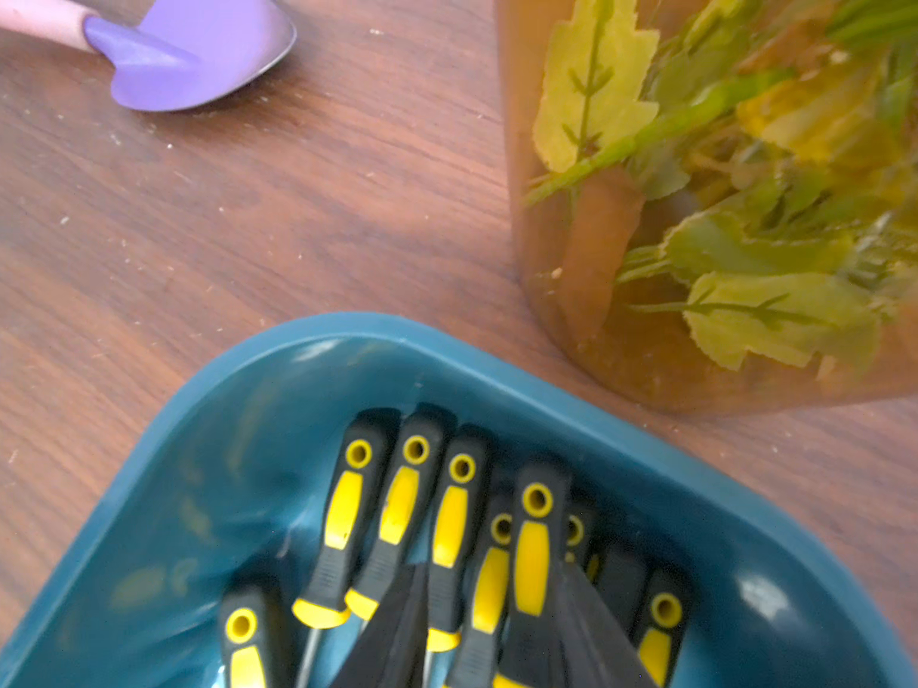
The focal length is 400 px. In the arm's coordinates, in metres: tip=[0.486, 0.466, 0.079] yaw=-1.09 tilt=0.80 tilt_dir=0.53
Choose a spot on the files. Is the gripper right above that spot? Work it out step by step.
Files: at (397, 496)
Spot straight below the gripper: (473, 568)
Offset right in the picture: about -0.026 m
Offset up in the picture: about 0.020 m
Picture right, in the arm's axes = (cos(yaw), sin(yaw)) = (cos(-1.09), sin(-1.09)) = (0.462, -0.887)
Picture up, in the arm's axes = (-sin(yaw), cos(yaw)) = (0.887, 0.462)
Move = offset right * picture right + offset up * picture up = -0.026 * (0.462, -0.887) + 0.020 * (0.887, 0.462) = (0.006, 0.032) m
New position = tip + move = (0.486, 0.466) + (0.006, 0.032) = (0.492, 0.498) m
Length of the move = sqrt(0.006^2 + 0.032^2) = 0.033 m
Lined up (within 0.02 m)? 0.033 >= 0.02, so no
